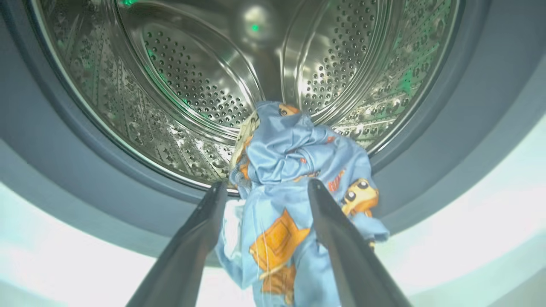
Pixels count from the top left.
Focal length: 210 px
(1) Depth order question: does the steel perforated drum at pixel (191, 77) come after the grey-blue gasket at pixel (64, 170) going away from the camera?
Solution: Yes.
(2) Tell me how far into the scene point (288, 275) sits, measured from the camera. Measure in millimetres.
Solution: ~142 millimetres.
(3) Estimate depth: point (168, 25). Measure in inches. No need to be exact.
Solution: ~15 inches.
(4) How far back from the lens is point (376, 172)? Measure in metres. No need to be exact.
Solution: ~0.19 metres.
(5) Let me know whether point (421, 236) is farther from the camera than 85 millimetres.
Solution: Yes.
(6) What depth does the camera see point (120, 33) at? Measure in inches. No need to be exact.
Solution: ~14 inches.
